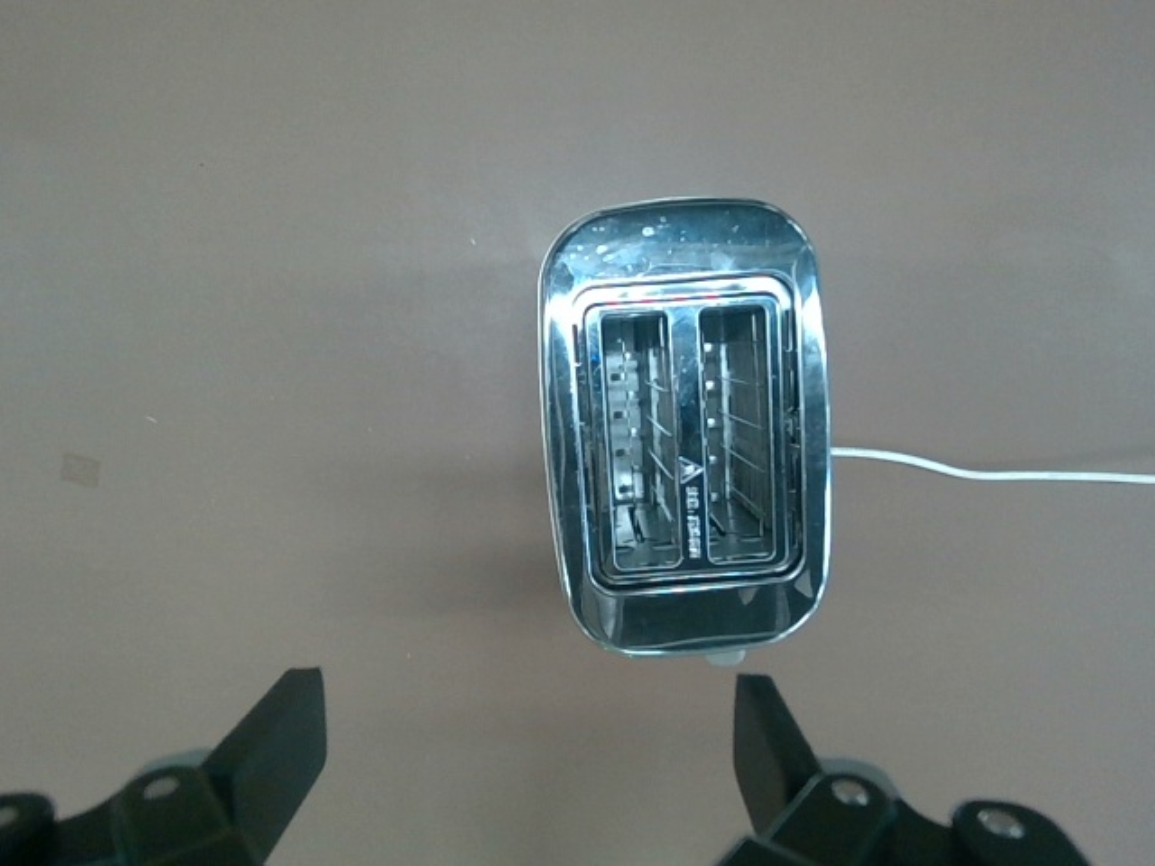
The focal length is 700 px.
the chrome-topped toaster width (real) (m): 0.155
the chrome-topped toaster size along longest axis (m): 0.249
the chrome-topped toaster depth (m): 0.375
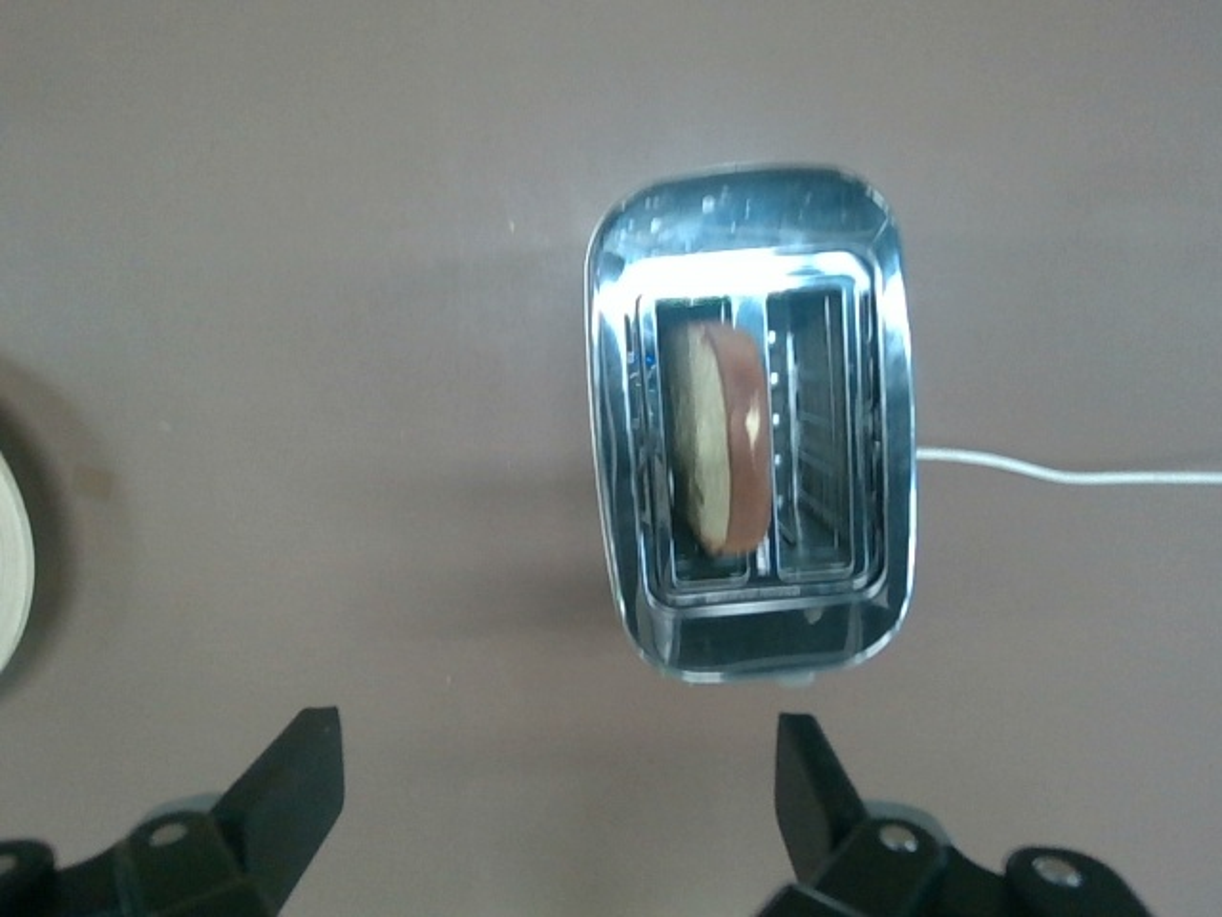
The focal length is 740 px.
the toaster width (real) (m): 0.156
the toaster size along longest axis (m): 0.249
the toaster depth (m): 0.343
